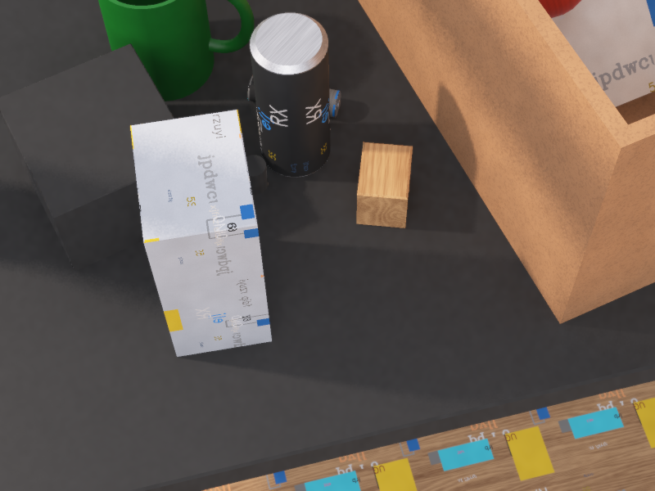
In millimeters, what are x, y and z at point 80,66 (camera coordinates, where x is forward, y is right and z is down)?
(881, -179, -129)

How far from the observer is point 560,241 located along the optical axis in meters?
0.800

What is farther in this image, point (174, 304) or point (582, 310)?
point (582, 310)

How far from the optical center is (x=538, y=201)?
2.656 ft

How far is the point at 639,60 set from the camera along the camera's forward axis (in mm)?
889

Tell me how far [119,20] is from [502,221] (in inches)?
12.35

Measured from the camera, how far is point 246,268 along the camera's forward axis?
758mm

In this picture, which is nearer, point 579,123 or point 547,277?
point 579,123

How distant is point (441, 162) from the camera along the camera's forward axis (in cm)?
92.8

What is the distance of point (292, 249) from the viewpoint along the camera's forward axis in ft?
2.926

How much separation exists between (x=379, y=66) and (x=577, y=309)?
261 millimetres

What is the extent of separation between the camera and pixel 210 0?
1010 millimetres

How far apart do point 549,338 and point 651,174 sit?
178mm

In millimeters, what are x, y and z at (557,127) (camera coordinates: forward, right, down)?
(735, 139, -71)

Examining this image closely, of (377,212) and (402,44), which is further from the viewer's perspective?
(402,44)

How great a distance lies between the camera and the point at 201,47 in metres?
0.933

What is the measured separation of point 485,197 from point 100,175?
0.281m
